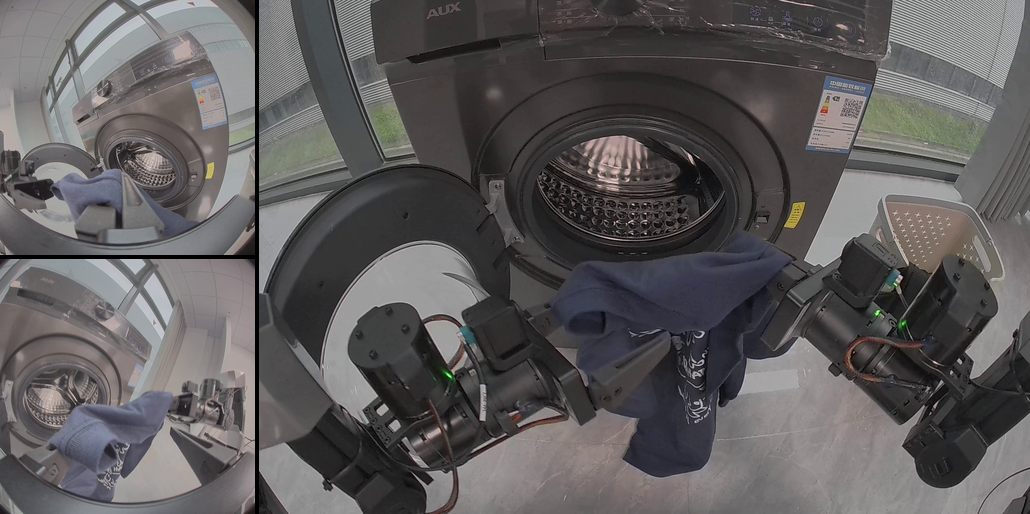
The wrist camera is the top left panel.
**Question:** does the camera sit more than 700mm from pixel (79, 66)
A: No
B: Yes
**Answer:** B

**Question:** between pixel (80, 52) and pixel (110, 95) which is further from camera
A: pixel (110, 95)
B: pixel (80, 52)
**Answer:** B

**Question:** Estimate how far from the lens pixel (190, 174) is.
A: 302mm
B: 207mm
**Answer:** B

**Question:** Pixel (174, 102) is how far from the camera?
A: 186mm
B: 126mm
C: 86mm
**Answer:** A

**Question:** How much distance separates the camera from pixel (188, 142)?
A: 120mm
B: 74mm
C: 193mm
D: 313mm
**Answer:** C

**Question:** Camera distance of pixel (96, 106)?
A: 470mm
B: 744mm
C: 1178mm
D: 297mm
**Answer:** D

